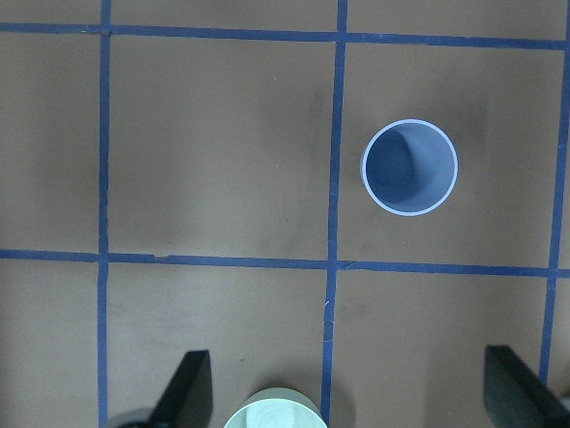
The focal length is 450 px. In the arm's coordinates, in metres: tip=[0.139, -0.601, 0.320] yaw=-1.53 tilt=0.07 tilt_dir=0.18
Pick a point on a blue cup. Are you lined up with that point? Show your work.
Blue cup: at (409, 161)
Spot straight below the gripper: (327, 243)
Offset right in the image ≈ 0.087 m
Offset up in the image ≈ 0.086 m
Image right, in the arm's axes = (cos(yaw), sin(yaw)) = (cos(-1.53), sin(-1.53)) = (0.041, -0.999)
Image up, in the arm's axes = (-sin(yaw), cos(yaw)) = (0.999, 0.041)
Move = offset right · image right + offset up · image up = 0.087 · (0.041, -0.999) + 0.086 · (0.999, 0.041) = (0.089, -0.083) m
New position = tip + move = (0.139, -0.601) + (0.089, -0.083) = (0.228, -0.684) m
Length of the move = √(0.089² + (-0.083)²) = 0.122 m
Lined up (within 0.02 m)? 0.122 ≥ 0.02, so no
